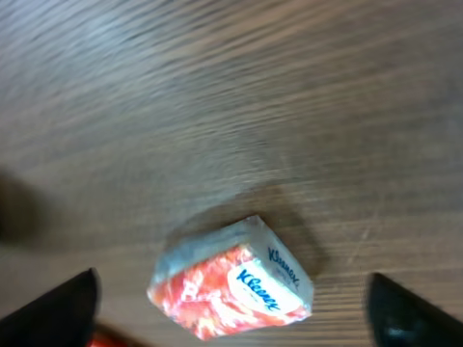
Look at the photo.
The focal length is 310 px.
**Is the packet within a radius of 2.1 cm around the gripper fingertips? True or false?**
false

